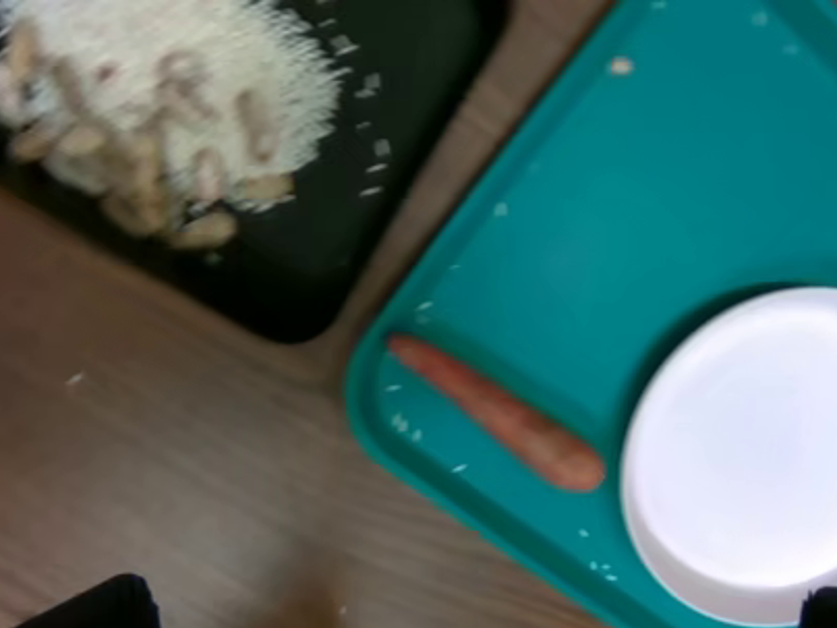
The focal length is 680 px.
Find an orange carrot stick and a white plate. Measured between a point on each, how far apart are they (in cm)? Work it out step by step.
Orange carrot stick: at (541, 442), depth: about 32.3 cm
White plate: at (798, 432), depth: about 36.4 cm
Difference in the image plane: about 14.3 cm
Depth difference = 36.4 - 32.3 = 4.1 cm
Total distance = sqrt(difference in the image plane^2 + depth difference^2) = sqrt(14.3^2 + 4.1^2) = 14.9 cm
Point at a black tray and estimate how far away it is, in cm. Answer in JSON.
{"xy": [278, 280], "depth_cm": 32.1}
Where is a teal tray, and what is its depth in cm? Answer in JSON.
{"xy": [711, 177], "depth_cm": 33.1}
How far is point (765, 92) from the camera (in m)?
0.324
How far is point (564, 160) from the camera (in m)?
0.322
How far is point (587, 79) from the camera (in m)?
0.311
